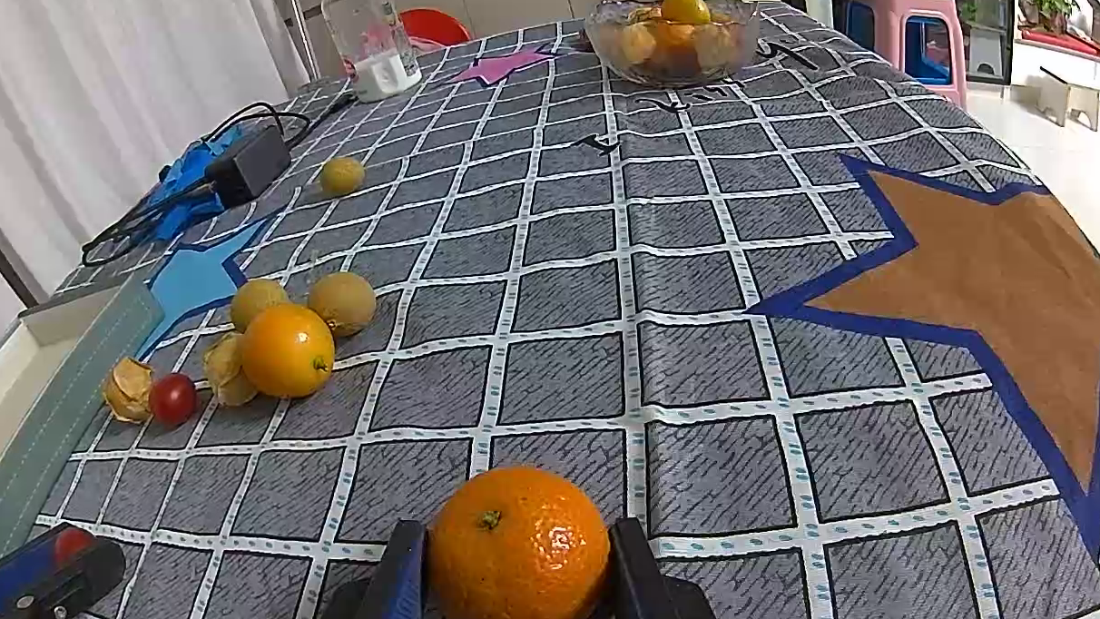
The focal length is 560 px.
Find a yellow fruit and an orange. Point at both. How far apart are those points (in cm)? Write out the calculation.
Yellow fruit: pixel (343, 297), depth: about 20.4 cm
Orange: pixel (520, 542), depth: about 10.2 cm
Gap across the image: about 9.2 cm
Depth gap = 20.4 - 10.2 = 10.2 cm
Distance = sqrt(gap across the image^2 + depth gap^2) = sqrt(9.2^2 + 10.2^2) = 13.7 cm
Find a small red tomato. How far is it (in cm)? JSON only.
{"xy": [172, 395], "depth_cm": 20.2}
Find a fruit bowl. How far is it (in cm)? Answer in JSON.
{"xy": [651, 51], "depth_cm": 30.9}
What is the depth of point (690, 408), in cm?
15.0
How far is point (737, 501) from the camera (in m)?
0.128
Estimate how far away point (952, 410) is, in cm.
12.2
